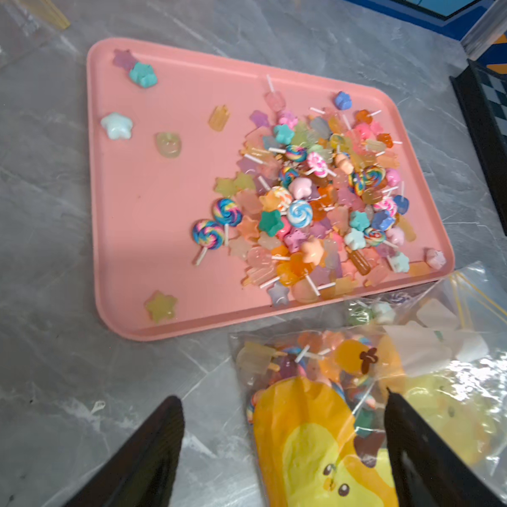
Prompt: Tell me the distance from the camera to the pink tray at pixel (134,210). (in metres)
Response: 0.233 m.

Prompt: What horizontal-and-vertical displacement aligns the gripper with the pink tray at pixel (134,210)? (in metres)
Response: Left by 0.123 m, then up by 0.009 m.

